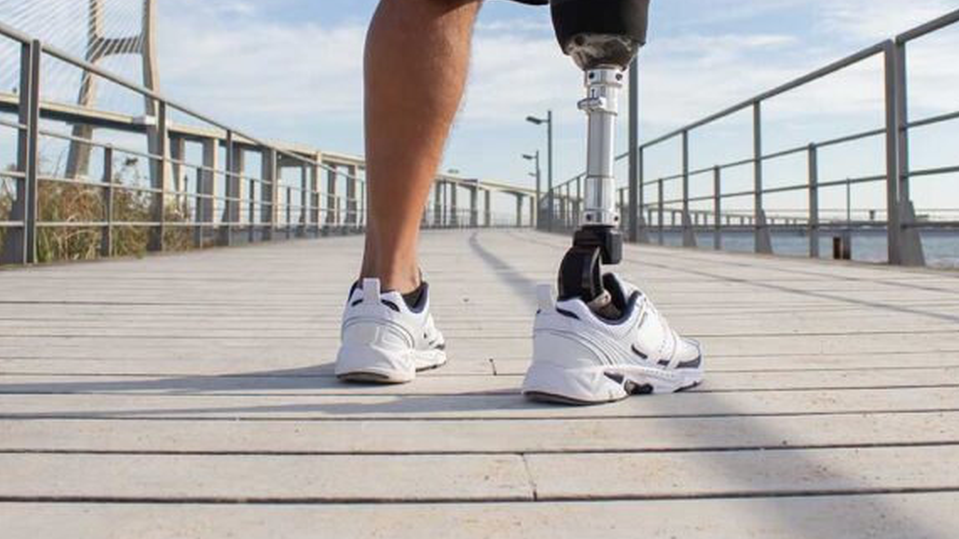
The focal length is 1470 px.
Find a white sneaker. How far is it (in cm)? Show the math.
Location: (608, 351)
Opposite edges: (532, 349), (702, 352)
Size in the image = sqrt((702 - 532)^2 + (352 - 349)^2) = 170 px
True size ≈ 23.0 cm
Depth = focal length * true size / size in the image = 1470 * 23.0 / 170 = 198.9 cm
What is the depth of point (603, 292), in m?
2.03
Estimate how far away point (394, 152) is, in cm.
213.2
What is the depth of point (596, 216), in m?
2.06
